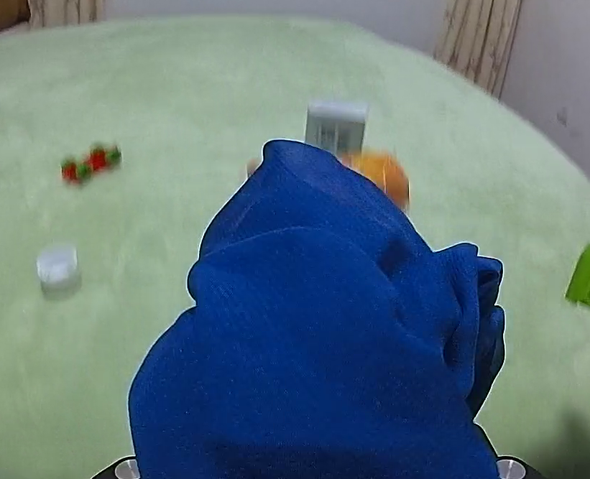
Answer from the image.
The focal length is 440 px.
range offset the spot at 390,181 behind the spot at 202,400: 0.324 metres
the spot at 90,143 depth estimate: 0.505 metres
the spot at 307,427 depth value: 0.058 metres
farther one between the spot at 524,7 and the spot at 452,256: the spot at 524,7
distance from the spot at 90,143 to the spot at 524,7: 2.436 metres
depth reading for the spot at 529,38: 2.008 metres
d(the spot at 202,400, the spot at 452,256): 0.057 metres
